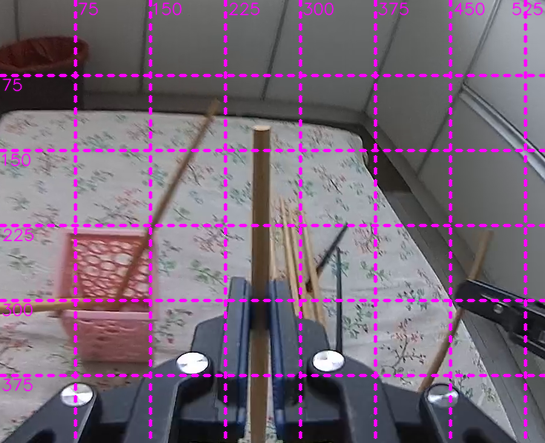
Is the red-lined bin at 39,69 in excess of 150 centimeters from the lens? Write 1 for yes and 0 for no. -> 0
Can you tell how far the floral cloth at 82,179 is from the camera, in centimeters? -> Roughly 42.1 centimeters from the viewpoint.
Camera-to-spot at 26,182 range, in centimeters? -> Looks like 39.2 centimeters.
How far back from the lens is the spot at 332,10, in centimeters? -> It's about 100.4 centimeters away.
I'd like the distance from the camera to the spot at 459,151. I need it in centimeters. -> Estimated at 90.4 centimeters.
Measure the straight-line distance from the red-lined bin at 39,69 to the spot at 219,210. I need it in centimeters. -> About 56.2 centimeters.
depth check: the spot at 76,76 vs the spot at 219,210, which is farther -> That's the spot at 76,76.
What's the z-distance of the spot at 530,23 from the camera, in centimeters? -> That's 61.5 centimeters.
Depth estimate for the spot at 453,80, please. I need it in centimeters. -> Depth: 88.9 centimeters.
